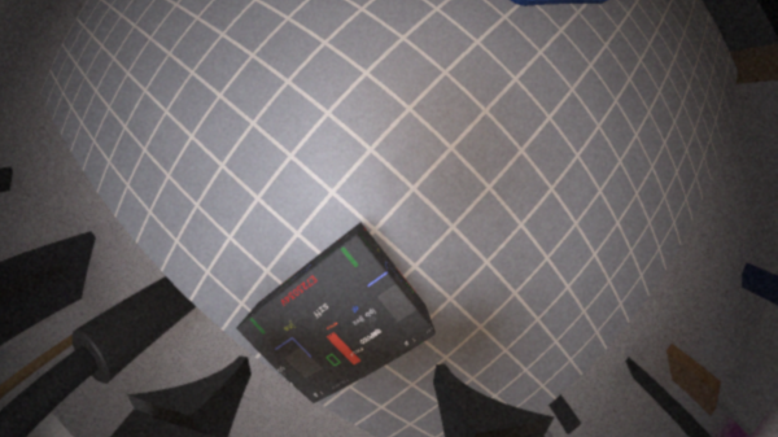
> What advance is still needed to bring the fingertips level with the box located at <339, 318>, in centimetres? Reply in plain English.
5.1 cm or so.
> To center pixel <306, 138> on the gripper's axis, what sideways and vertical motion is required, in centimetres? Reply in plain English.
Approximately 3.1 cm to the left and 12.3 cm up.
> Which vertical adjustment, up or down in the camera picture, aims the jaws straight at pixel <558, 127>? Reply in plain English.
Looks like up.
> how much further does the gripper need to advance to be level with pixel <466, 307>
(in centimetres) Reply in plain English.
Close to 9.5 cm.
